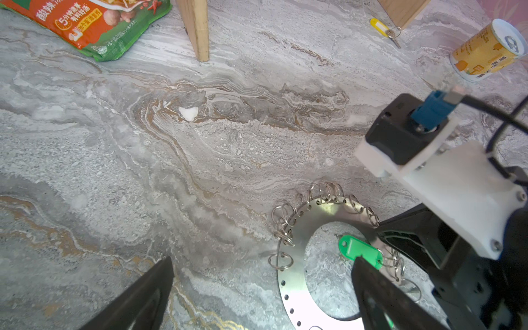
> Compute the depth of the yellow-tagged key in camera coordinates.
34.5 centimeters.
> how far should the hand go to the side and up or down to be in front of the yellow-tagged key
Right 22.7 centimeters and up 14.4 centimeters.
